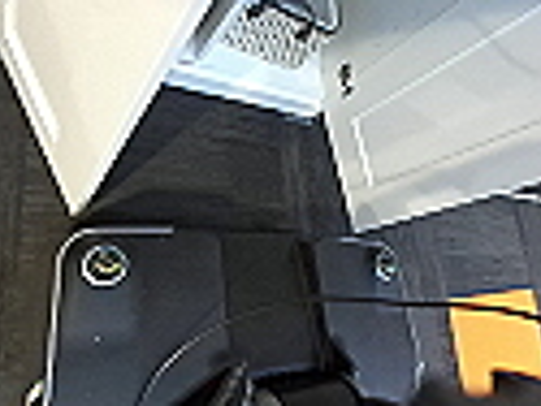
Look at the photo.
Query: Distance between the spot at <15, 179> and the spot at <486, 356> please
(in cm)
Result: around 145.7 cm
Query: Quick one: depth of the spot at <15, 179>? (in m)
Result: around 0.754 m
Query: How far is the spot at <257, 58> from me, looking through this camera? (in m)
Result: around 1.022 m
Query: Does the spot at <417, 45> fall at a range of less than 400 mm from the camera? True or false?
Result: false
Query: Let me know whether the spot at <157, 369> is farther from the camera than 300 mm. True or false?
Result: true
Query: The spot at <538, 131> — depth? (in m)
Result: around 0.674 m
